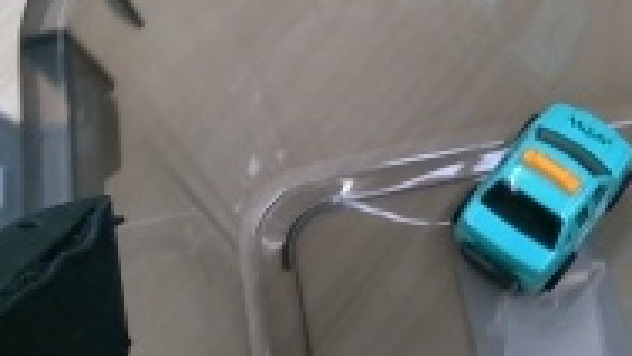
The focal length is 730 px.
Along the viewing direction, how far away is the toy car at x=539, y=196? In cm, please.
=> It's about 22.9cm away.
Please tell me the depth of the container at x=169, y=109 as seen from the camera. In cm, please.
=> It's roughly 20.3cm from the lens.
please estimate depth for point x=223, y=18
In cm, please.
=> It's about 18.9cm away.
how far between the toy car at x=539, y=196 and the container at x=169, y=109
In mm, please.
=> It comes to 117mm.
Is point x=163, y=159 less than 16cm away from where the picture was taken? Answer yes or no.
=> No
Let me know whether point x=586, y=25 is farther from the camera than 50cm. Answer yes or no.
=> No
